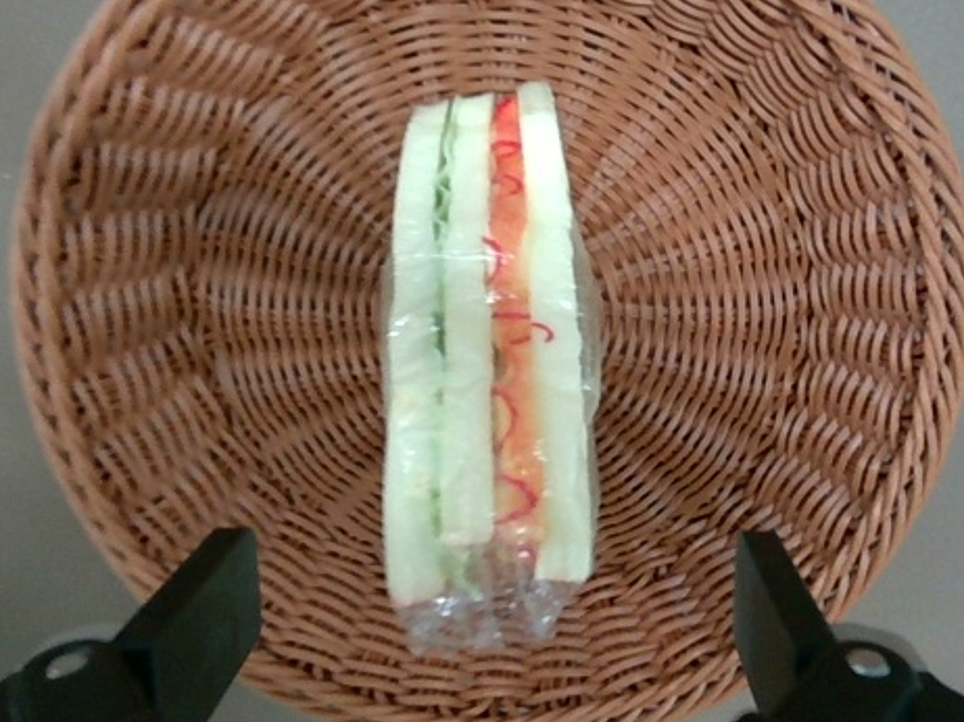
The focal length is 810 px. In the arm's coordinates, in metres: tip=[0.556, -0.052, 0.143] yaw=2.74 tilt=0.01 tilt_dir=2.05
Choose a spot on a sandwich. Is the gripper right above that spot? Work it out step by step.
Sandwich: pixel (485, 376)
Where the gripper would land: (508, 499)
Offset right in the picture ≈ -0.007 m
Offset up in the picture ≈ 0.023 m
Picture right, in the arm's axes = (cos(yaw), sin(yaw)) = (cos(2.74), sin(2.74)) = (-0.920, 0.391)
Picture up, in the arm's axes = (-sin(yaw), cos(yaw)) = (-0.391, -0.920)
Move = offset right × picture right + offset up × picture up = -0.007 × (-0.920, 0.391) + 0.023 × (-0.391, -0.920) = (-0.003, -0.024) m
Target = tip + move = (0.556, -0.052) + (-0.003, -0.024) = (0.553, -0.076) m
Distance to move = √((-0.003)² + (-0.024)²) = 0.024 m
Lined up (within 0.02 m)? 0.024 ≥ 0.02, so no
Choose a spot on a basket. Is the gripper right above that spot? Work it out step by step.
Basket: pixel (789, 190)
Where the gripper would land: (508, 499)
Offset right in the picture ≈ 0.093 m
Offset up in the picture ≈ 0.063 m
Picture right, in the arm's axes = (cos(yaw), sin(yaw)) = (cos(2.74), sin(2.74)) = (-0.920, 0.391)
Picture up, in the arm's axes = (-sin(yaw), cos(yaw)) = (-0.391, -0.920)
Move = offset right × picture right + offset up × picture up = 0.093 × (-0.920, 0.391) + 0.063 × (-0.391, -0.920) = (-0.110, -0.022) m
Target = tip + move = (0.556, -0.052) + (-0.110, -0.022) = (0.446, -0.074) m
Distance to move = √((-0.110)² + (-0.022)²) = 0.112 m
Lined up (within 0.02 m)? 0.112 ≥ 0.02, so no
